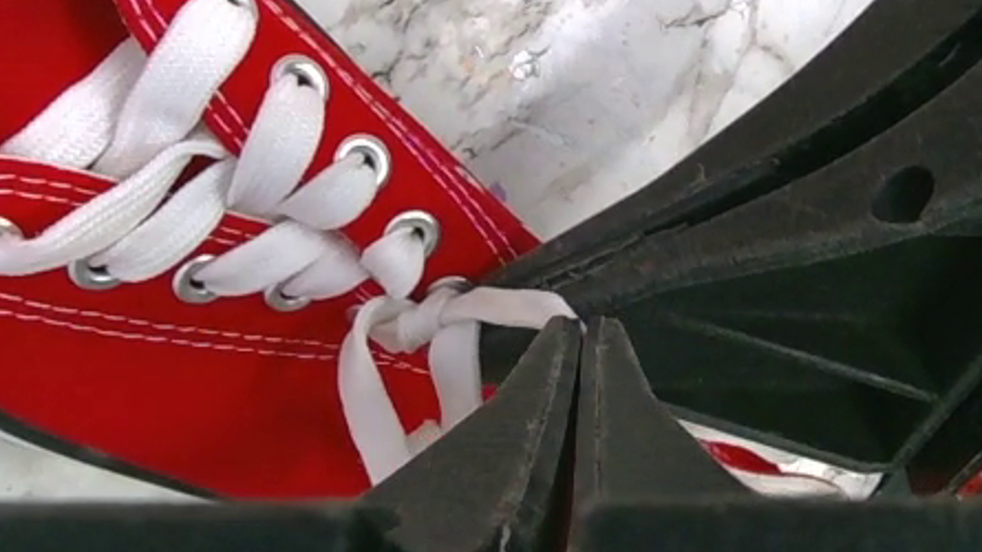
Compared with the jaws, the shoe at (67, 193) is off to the left.
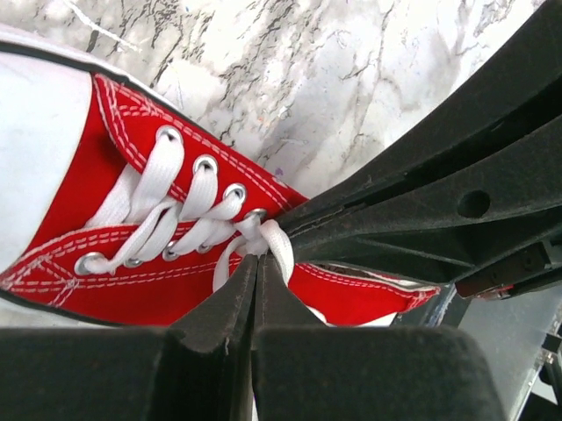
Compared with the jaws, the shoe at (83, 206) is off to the left.
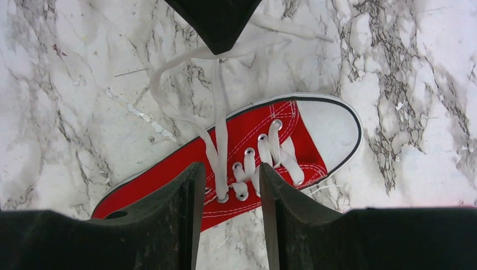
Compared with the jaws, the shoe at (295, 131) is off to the right.
